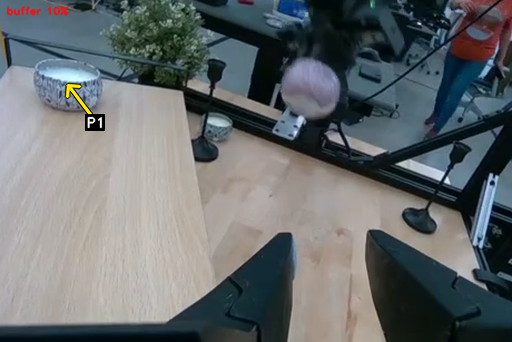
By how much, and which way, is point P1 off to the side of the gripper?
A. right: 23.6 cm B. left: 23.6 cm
B
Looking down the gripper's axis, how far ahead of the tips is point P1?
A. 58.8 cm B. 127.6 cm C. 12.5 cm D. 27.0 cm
D
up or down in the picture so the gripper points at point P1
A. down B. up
B
